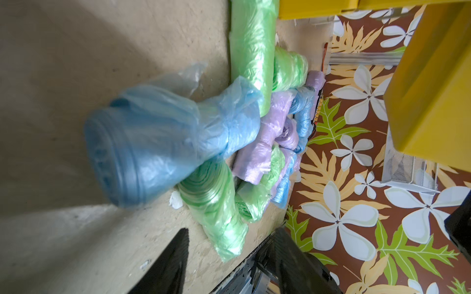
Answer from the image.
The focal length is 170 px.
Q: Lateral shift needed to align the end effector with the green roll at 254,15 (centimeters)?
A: 1.4 cm to the right
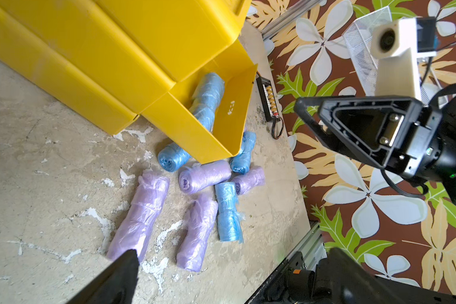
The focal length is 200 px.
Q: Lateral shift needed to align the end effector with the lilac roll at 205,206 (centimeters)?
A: 4.9 cm to the left
